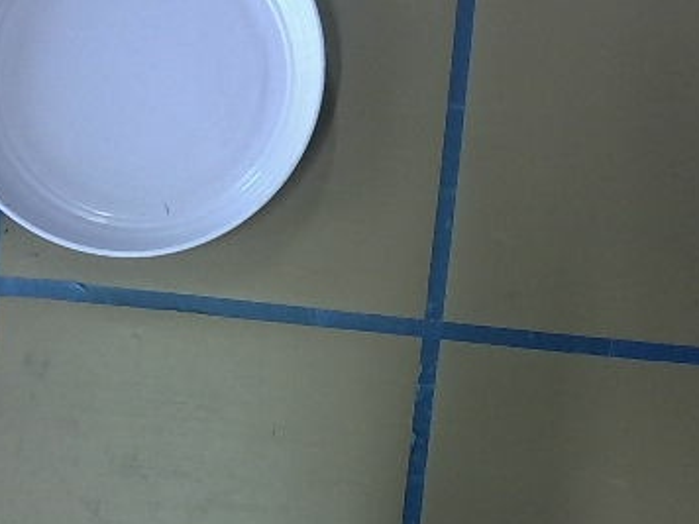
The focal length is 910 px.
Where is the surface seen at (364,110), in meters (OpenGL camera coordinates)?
(0.008, 0.081, -0.492)

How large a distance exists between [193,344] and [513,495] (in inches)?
7.46

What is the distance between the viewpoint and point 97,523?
0.480 metres

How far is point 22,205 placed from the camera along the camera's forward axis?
47.0 cm

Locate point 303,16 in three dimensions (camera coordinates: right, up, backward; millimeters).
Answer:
(-24, 126, -476)

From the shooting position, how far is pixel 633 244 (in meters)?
0.488

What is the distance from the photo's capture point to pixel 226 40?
1.611 feet

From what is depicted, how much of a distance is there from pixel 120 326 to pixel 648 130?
0.303 meters

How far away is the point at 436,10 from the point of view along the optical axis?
49.5cm

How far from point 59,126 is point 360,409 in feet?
0.717

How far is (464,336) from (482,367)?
0.019 m

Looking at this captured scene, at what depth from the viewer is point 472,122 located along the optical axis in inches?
19.35

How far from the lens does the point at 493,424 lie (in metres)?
0.482

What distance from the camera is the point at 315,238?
488 millimetres

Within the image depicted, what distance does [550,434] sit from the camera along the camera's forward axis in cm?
48.2

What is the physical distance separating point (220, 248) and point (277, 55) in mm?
106

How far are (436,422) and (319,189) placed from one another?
0.140 m

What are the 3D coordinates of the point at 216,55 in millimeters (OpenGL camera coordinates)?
(-70, 109, -491)
